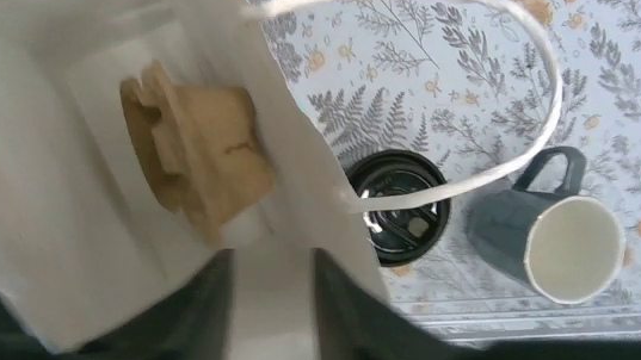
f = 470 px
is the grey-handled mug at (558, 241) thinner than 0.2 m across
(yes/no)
Yes

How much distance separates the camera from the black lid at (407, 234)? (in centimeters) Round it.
It's roughly 34 cm from the lens.

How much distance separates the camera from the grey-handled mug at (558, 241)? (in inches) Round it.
15 in or so.

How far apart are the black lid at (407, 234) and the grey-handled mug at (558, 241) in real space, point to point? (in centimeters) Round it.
Approximately 14 cm.

